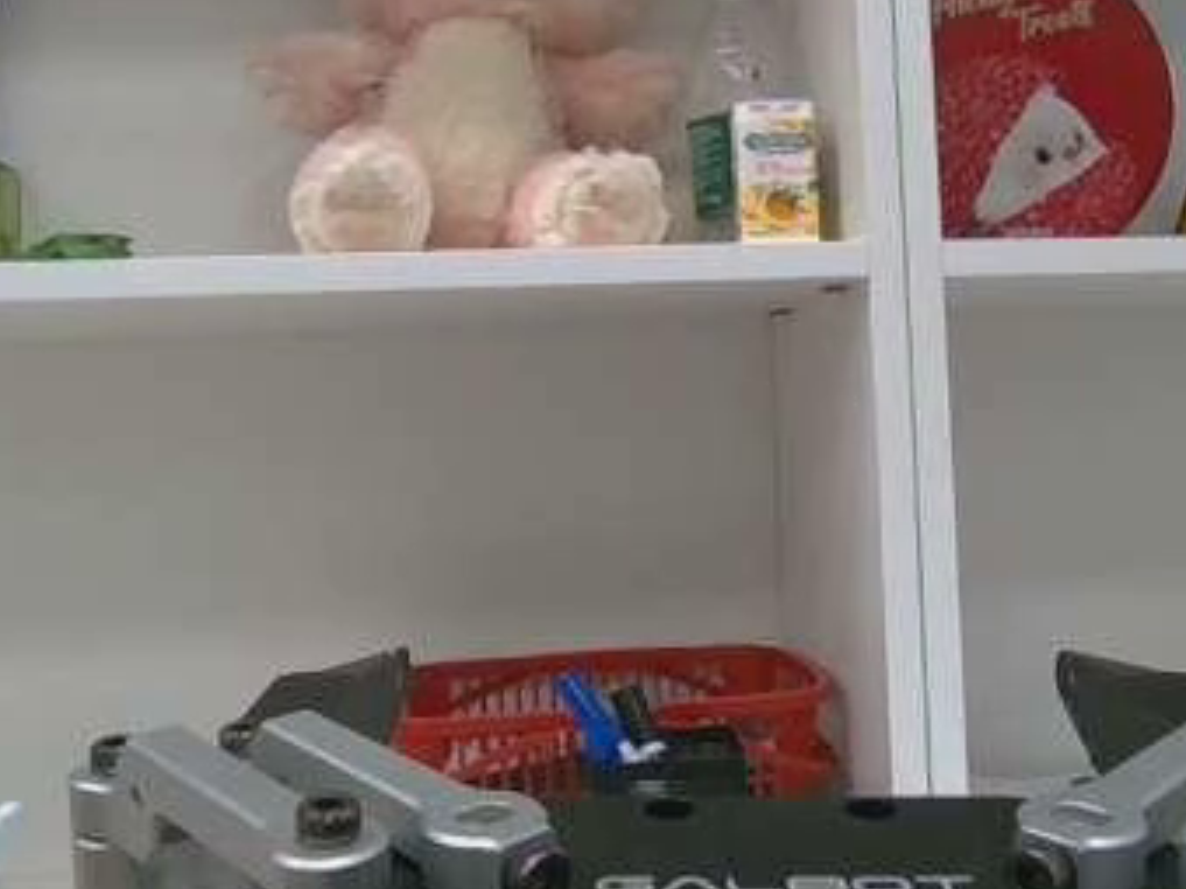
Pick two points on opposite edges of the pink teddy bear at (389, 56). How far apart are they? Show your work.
True span ≈ 21.2 cm
Edge pixels: (256, 60), (638, 49)
Span in pixels = √((638 − 256)² + (60 − 49)²) = 382 px
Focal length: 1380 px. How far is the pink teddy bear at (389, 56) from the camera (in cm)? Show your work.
Depth = focal length × true span ÷ span in pixels = 1380 × 21.2 ÷ 382 = 76.6 cm
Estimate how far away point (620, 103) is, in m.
0.779
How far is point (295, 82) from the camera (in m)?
0.744
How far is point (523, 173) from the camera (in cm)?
73.8
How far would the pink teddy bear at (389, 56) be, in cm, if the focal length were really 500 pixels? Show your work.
Depth = focal length × true span ÷ span in pixels = 500 × 21.2 ÷ 382 = 27.7 cm
